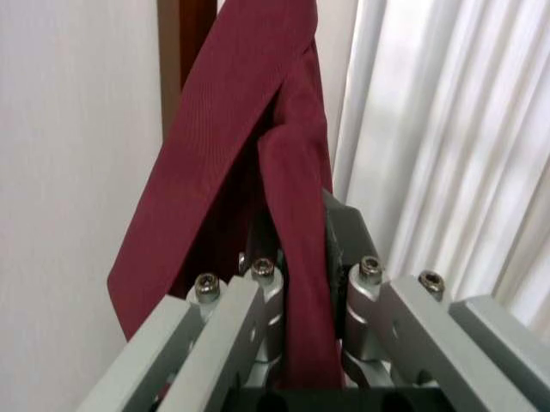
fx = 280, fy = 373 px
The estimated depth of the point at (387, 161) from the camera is 52 cm.
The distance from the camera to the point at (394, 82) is 48 cm.
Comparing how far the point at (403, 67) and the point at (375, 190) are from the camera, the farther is the point at (375, 190).
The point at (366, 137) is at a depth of 53 cm.
